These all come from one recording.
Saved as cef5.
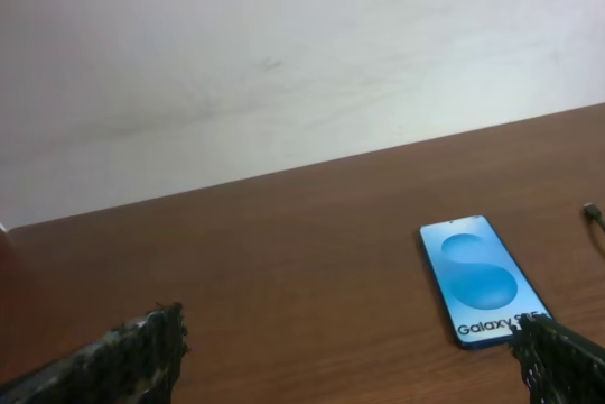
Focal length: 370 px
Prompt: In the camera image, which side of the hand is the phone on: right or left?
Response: right

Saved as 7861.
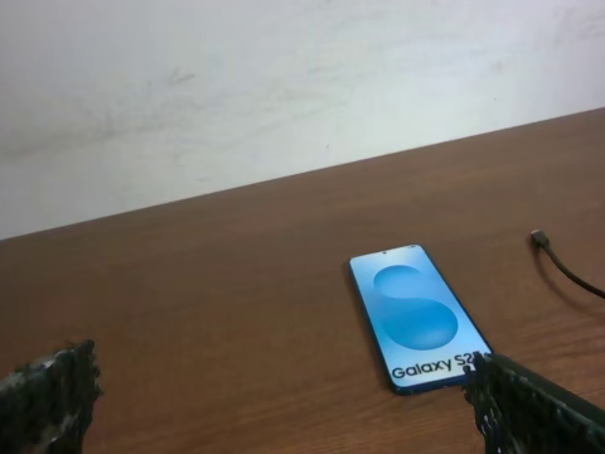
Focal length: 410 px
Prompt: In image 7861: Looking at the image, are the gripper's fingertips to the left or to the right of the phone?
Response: left

